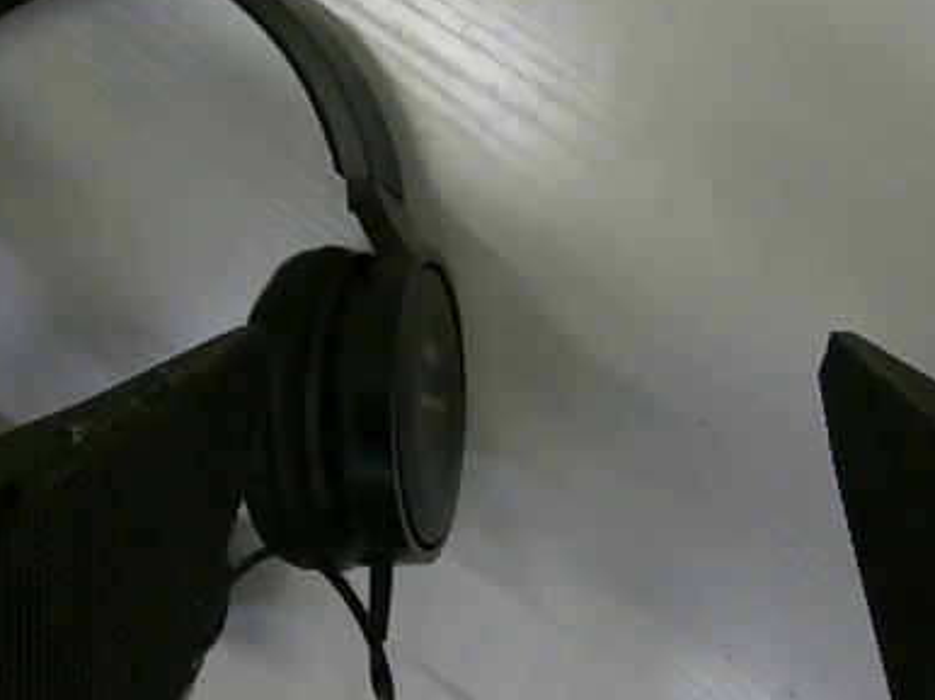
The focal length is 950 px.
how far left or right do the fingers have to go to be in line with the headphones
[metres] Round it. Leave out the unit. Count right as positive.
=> -0.04
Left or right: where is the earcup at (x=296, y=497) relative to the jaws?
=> left
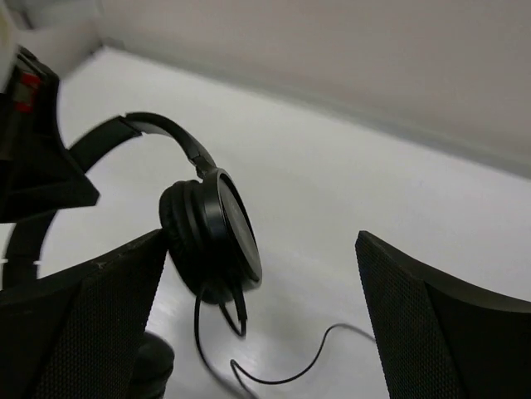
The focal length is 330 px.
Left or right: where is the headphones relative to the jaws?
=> left
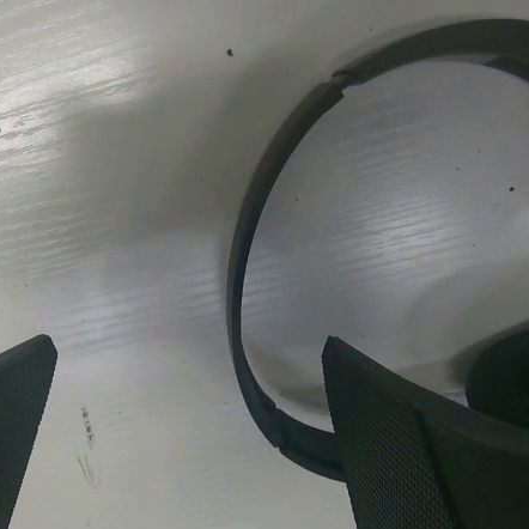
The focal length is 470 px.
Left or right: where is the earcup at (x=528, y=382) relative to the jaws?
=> right
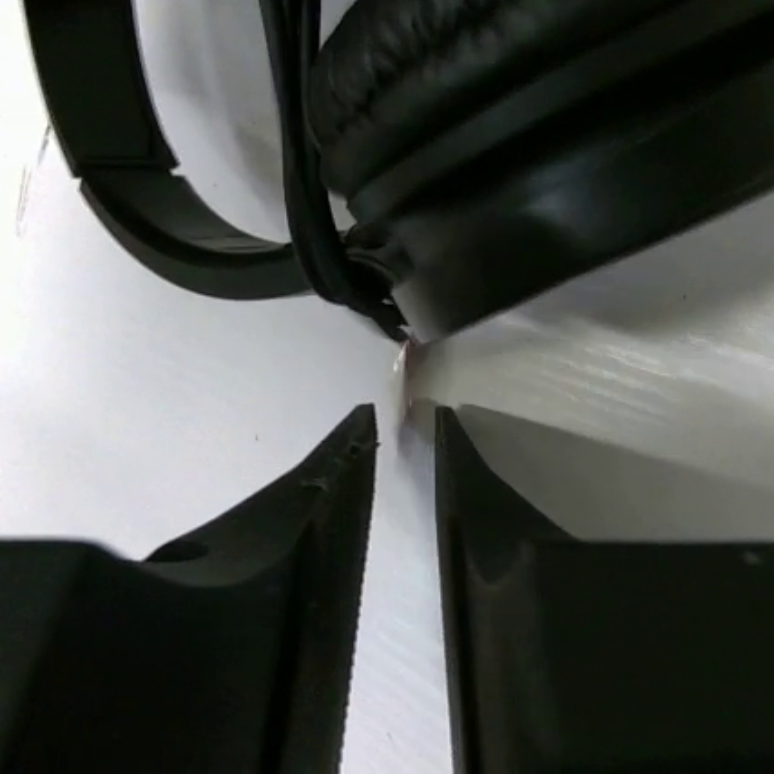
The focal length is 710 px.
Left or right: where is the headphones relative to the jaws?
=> right
